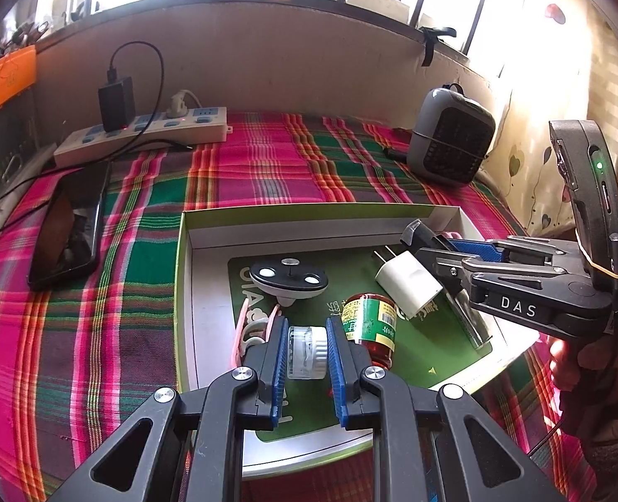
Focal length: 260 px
The distance between the lens and pixel (369, 153) is 344 millimetres.
Pixel (417, 327) is at a depth of 164 millimetres.
The depth of pixel (315, 178) is 263 millimetres.
The camera sees pixel (103, 122) at a depth of 219 millimetres.
The distance between the lens and pixel (114, 231) is 167 millimetres.
Pixel (180, 180) sits 218 millimetres from the camera.
The vector from pixel (103, 122) to pixel (416, 158) has a length of 417 millimetres.
The distance from the camera to pixel (416, 158) comes out to 305 millimetres.
